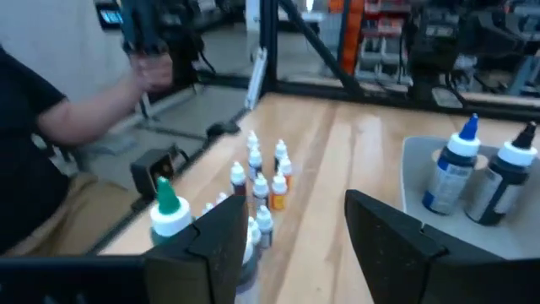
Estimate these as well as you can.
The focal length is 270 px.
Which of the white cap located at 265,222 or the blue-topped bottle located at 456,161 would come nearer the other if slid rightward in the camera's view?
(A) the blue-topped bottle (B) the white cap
B
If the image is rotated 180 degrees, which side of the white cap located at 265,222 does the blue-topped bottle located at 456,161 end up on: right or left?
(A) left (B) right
A
